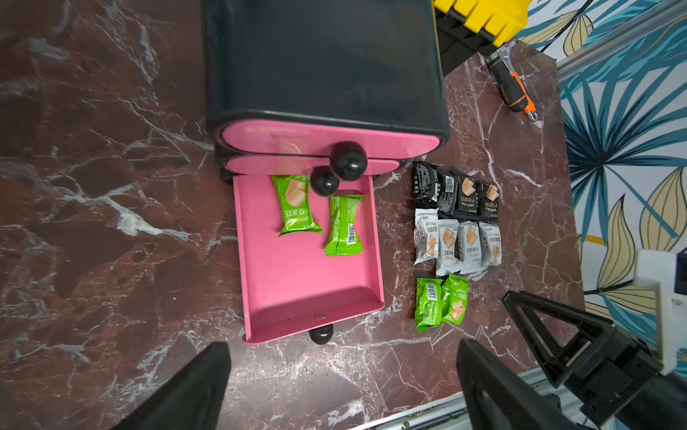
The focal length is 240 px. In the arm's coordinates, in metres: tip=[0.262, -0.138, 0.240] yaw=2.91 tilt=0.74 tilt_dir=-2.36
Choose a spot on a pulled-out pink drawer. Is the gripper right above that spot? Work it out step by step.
Pulled-out pink drawer: at (297, 294)
Going straight down, the gripper lands at: (263, 284)
Offset right in the image ~ 0.042 m
Offset up in the image ~ -0.015 m
Image right, in the arm's axes = (cos(yaw), sin(yaw)) = (cos(2.91), sin(2.91)) = (-0.973, 0.230)
Image up, in the arm's axes = (-sin(yaw), cos(yaw)) = (-0.230, -0.973)
Move = offset right * image right + offset up * image up = 0.042 * (-0.973, 0.230) + (-0.015) * (-0.230, -0.973) = (-0.037, 0.024) m
New position = tip + move = (0.262, -0.138) + (-0.037, 0.024) = (0.225, -0.114) m
Distance to move = sqrt((-0.037)**2 + 0.024**2) = 0.044 m
Lined up (within 0.02 m)? 0.044 >= 0.02, so no
